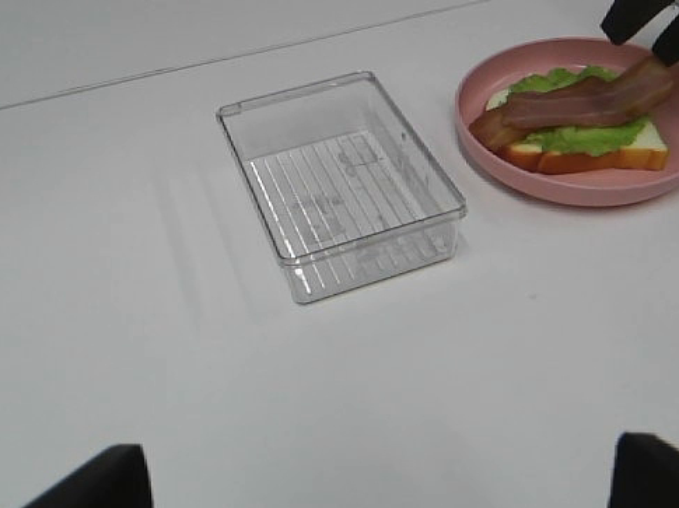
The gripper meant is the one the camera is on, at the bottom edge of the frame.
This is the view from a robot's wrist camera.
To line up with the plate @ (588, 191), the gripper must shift right.
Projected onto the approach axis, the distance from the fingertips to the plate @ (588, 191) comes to 40.1 cm.
